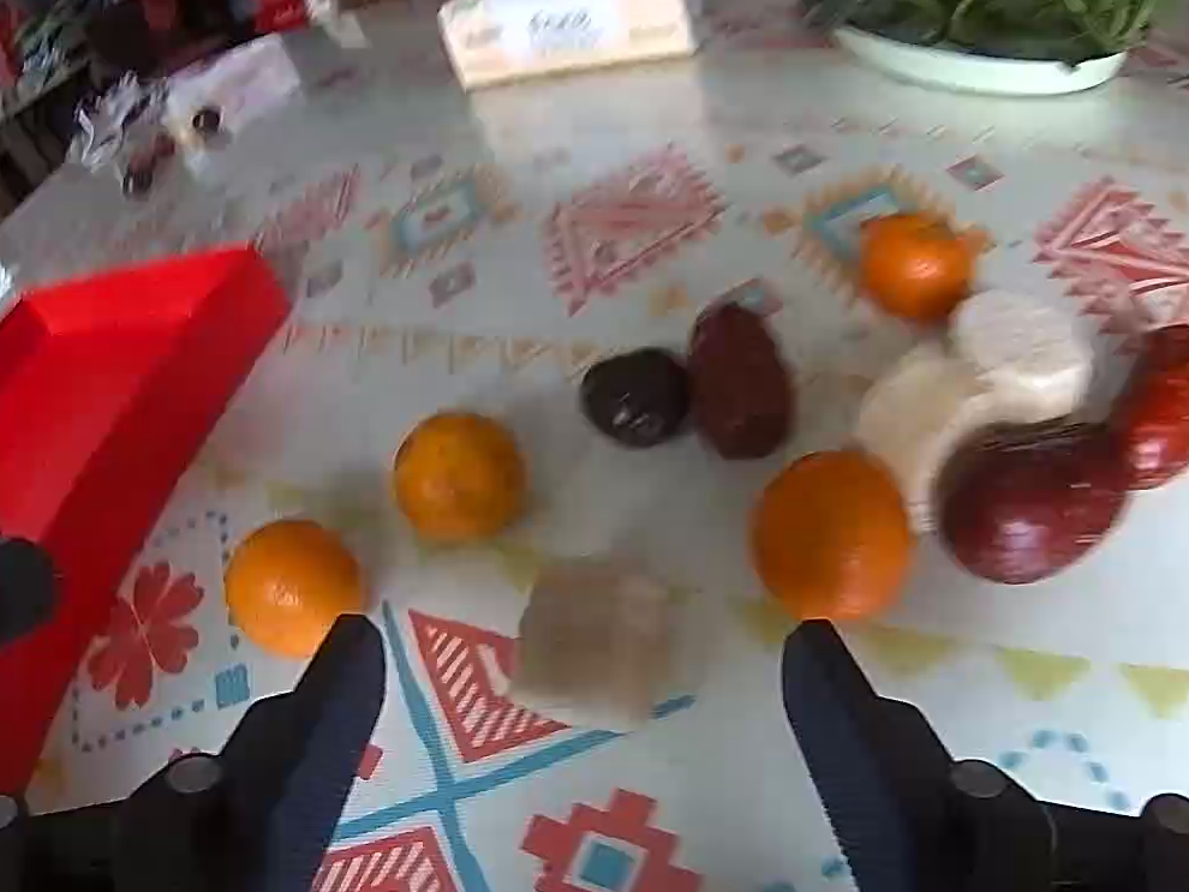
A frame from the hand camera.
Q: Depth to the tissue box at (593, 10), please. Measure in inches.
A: The depth is 13.5 in.
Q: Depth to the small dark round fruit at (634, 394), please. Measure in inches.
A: The depth is 7.0 in.
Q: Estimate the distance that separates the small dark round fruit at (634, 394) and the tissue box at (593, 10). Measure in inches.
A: About 10.7 in, straight-line.
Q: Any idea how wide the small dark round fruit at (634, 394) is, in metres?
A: About 0.027 m, judging by the image.
